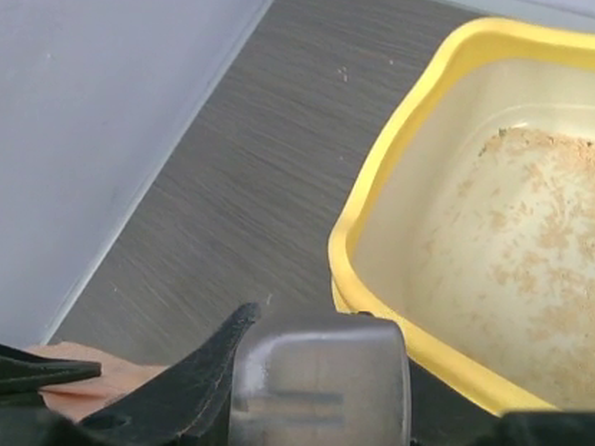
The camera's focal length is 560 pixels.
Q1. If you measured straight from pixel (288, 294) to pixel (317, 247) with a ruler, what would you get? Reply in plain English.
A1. My estimate is 57mm.

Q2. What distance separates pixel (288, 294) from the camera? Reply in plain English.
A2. I'd estimate 573mm.

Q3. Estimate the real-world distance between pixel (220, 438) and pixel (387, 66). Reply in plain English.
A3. About 583mm apart.

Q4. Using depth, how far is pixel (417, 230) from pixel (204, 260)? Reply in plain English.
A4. About 250mm.

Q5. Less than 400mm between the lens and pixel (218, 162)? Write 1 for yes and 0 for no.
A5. 0

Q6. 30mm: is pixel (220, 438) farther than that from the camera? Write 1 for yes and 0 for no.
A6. 1

